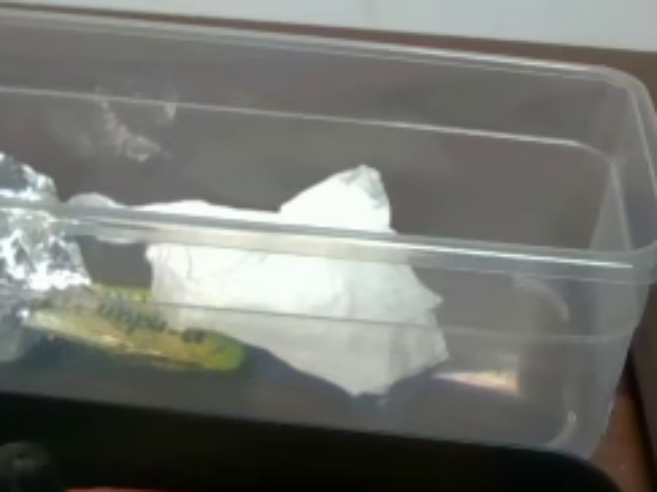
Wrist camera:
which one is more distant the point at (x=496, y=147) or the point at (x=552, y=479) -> The point at (x=496, y=147)
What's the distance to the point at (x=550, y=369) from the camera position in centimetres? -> 26.8 centimeters
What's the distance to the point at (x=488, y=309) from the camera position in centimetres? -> 25.4 centimeters
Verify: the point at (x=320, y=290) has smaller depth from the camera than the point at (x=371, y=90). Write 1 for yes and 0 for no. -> 1
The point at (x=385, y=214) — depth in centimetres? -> 37.3 centimeters
